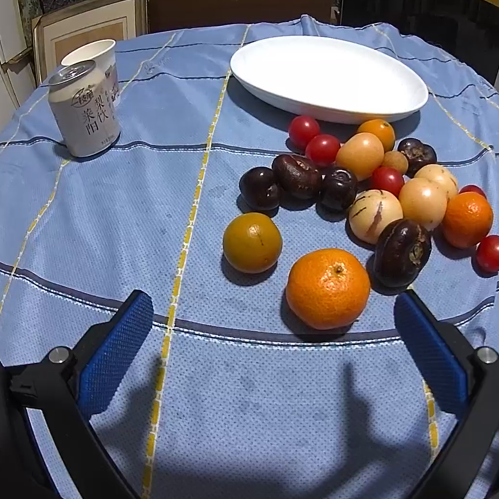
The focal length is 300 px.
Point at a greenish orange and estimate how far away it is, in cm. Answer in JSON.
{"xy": [252, 242], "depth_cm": 16.9}
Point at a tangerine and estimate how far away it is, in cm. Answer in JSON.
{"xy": [328, 289], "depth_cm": 14.5}
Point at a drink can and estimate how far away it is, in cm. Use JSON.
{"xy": [86, 109], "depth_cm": 22.5}
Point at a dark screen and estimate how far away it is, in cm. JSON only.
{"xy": [423, 16], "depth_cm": 101.4}
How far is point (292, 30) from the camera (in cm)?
54.3
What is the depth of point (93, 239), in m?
0.200
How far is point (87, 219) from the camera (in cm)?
21.1
